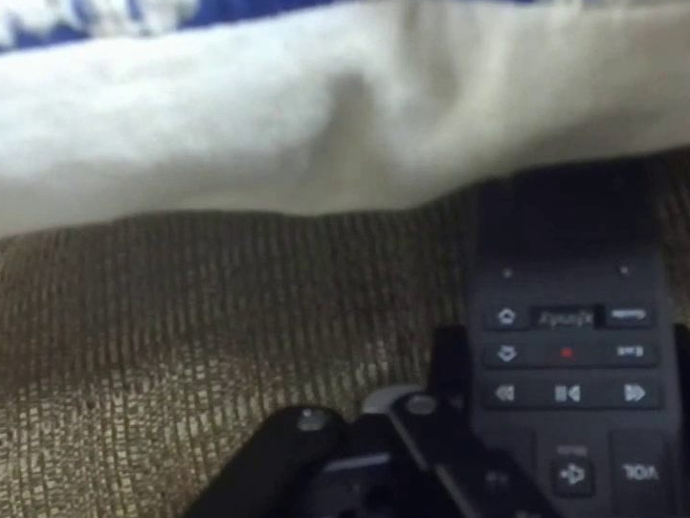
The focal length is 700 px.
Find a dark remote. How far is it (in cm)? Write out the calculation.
Pixel: (570, 416)
Edges: (473, 354), (674, 340)
Size in the image = sqrt((674 - 473)^2 + (354 - 340)^2) = 201 px
Real size: about 4.1 cm
Distance from the camera = focal length * real size / size in the image = 700 * 4.1 / 201 = 14.3 cm
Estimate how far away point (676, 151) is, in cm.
18.9
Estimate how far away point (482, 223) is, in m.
0.159
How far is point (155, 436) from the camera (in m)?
0.188
